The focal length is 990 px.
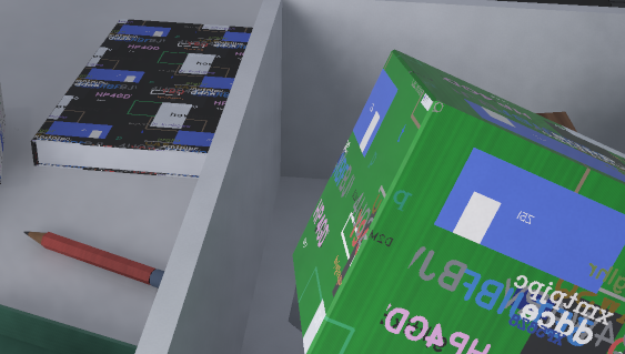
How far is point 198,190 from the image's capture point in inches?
14.63

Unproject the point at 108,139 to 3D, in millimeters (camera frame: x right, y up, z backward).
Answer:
(-125, 23, -610)

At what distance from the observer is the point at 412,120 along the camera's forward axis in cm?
23.6

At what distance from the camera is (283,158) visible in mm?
601

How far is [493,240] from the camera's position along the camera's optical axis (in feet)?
0.776

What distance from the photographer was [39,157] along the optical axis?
0.615 meters

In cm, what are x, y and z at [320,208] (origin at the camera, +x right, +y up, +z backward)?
(0.2, -0.9, -29.5)

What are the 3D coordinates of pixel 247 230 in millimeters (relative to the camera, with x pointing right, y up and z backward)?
(-30, -25, -462)

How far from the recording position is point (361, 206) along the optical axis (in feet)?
0.818

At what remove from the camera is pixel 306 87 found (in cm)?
57.5

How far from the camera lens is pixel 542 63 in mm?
554

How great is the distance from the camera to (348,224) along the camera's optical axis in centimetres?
25.5
